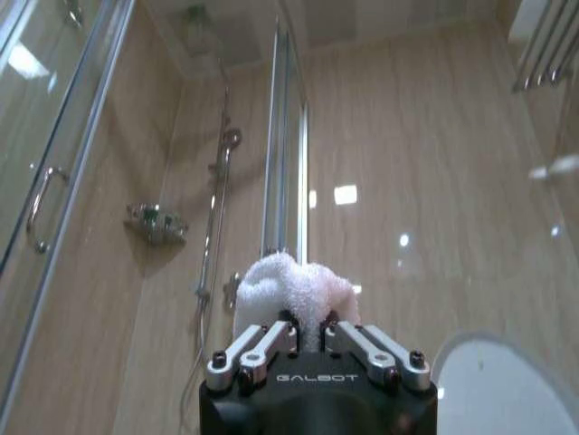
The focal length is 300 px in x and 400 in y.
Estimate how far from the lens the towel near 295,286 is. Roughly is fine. about 22 centimetres
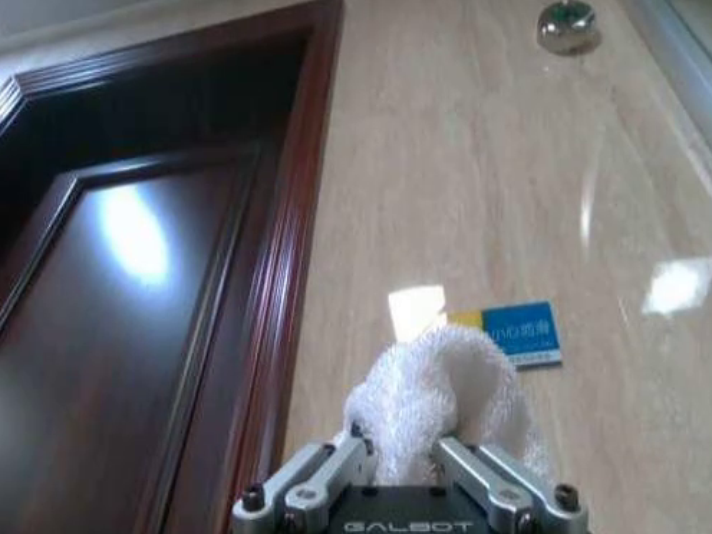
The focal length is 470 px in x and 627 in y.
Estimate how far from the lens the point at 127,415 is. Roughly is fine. about 65 centimetres
